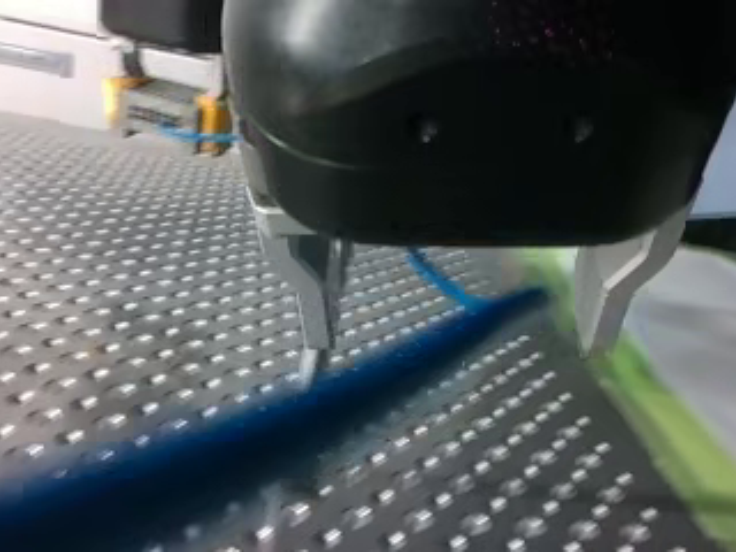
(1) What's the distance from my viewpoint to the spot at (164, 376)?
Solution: approx. 271 millimetres
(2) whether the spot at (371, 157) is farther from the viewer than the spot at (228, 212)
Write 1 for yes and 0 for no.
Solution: 0
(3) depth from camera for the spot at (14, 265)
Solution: approx. 337 millimetres
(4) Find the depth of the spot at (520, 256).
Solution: approx. 525 millimetres
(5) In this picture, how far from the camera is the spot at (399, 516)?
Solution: approx. 221 millimetres
